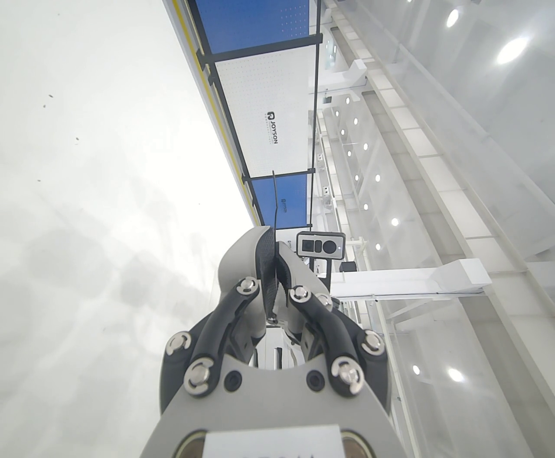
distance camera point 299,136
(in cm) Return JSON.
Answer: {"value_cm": 213.2}
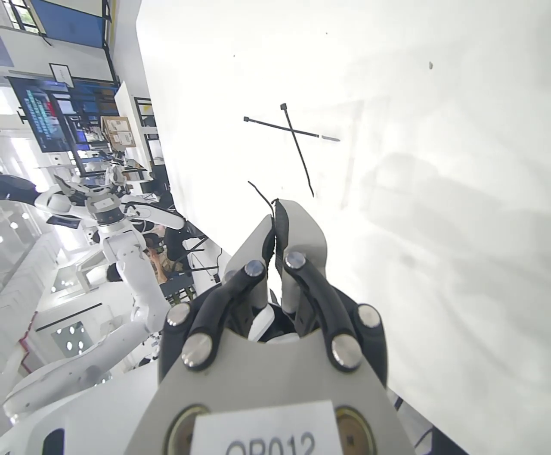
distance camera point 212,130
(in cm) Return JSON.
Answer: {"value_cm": 36.4}
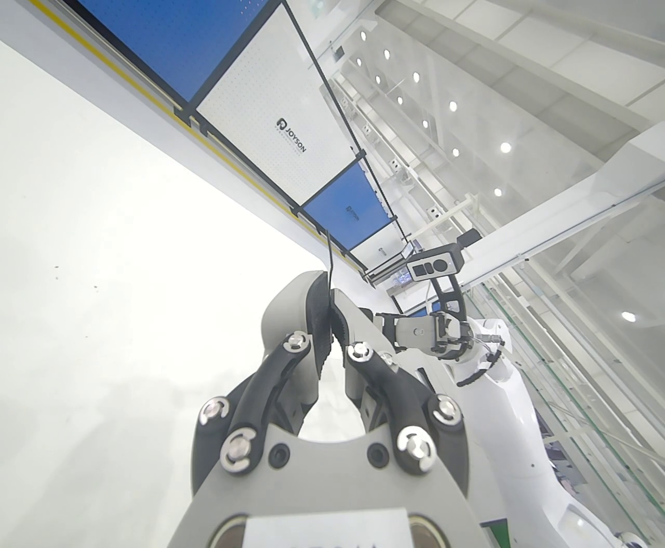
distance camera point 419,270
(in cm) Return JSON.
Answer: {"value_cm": 32.3}
